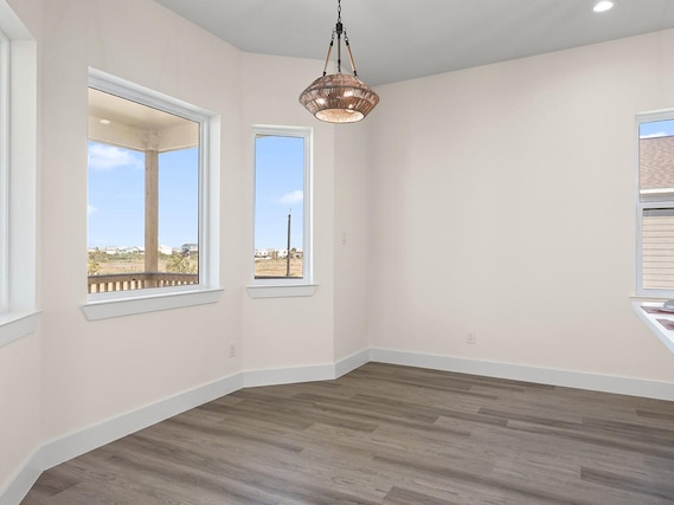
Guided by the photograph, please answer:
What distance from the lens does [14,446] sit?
2.20m

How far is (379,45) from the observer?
3.92 m

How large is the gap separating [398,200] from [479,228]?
85cm

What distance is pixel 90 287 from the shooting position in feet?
9.77

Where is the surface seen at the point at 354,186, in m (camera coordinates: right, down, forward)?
(0.17, -0.64, 4.65)

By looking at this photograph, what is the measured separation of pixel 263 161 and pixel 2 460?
111 inches

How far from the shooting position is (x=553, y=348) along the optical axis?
4.13 metres

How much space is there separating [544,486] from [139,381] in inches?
95.6

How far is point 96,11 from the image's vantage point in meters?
2.80

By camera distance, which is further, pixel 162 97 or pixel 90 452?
pixel 162 97

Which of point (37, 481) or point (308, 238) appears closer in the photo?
point (37, 481)

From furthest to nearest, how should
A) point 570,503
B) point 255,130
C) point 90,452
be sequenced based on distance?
point 255,130
point 90,452
point 570,503

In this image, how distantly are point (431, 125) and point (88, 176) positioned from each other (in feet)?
10.1

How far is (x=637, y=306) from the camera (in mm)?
2626

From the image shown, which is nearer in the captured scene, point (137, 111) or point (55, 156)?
point (55, 156)

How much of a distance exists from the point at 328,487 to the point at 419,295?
8.61 ft

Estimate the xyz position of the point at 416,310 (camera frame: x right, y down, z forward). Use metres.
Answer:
(0.78, 0.57, 4.74)

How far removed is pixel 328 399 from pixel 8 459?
2127 mm

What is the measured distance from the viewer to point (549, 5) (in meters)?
3.26

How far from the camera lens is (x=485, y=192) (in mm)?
4406

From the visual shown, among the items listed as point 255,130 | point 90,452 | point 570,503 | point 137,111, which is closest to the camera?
point 570,503

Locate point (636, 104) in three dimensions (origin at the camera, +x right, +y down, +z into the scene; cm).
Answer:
(234, -116, 379)

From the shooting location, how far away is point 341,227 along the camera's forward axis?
445 cm
